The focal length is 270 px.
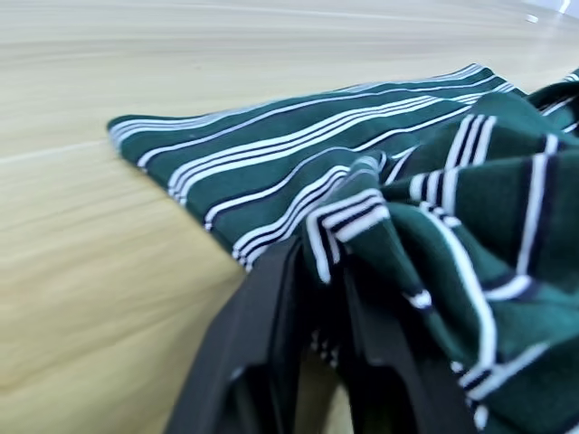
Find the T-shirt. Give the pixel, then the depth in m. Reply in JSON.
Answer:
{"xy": [424, 209], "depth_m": 0.071}

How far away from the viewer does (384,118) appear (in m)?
0.18

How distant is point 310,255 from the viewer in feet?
0.23

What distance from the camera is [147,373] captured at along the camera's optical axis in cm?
8.1

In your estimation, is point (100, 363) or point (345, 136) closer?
point (100, 363)

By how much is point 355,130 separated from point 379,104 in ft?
0.15

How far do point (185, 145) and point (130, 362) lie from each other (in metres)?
0.10

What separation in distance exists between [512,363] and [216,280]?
87 millimetres

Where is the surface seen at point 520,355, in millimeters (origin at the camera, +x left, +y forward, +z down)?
(-51, 62, 28)

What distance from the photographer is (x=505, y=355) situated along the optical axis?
63mm

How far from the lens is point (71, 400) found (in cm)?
7.4

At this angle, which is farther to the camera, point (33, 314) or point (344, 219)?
point (33, 314)

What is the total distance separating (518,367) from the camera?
0.06m

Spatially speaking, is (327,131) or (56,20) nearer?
(327,131)

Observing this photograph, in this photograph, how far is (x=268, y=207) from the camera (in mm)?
115

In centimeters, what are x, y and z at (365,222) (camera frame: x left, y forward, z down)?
(-1.5, 6.1, -0.3)

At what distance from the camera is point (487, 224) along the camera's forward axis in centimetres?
6.9
